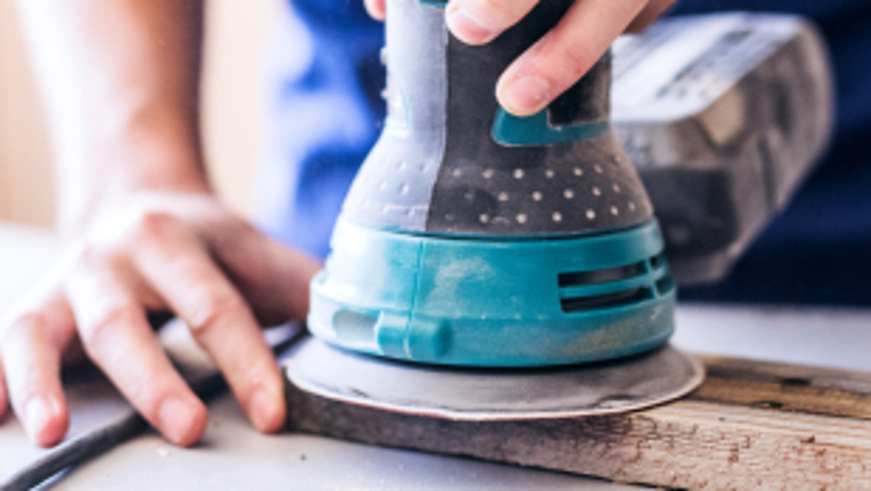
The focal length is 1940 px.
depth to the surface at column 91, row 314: 26.5 inches
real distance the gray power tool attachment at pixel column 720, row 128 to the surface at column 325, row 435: 6.8 inches
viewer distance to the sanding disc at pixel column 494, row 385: 23.5 inches
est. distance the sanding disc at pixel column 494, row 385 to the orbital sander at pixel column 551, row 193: 2.4 inches
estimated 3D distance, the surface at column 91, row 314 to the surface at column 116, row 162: 7.2 inches
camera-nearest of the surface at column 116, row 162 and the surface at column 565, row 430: the surface at column 565, row 430
